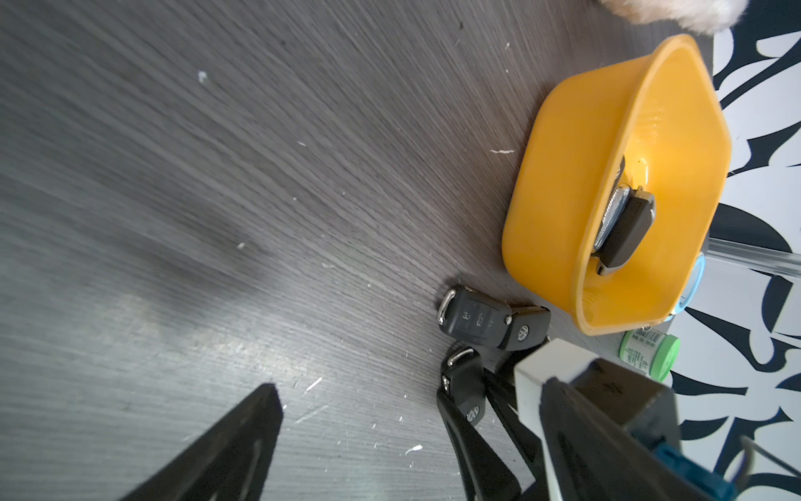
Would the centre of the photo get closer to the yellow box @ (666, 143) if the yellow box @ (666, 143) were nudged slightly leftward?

yes

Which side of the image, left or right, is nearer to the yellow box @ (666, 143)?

right

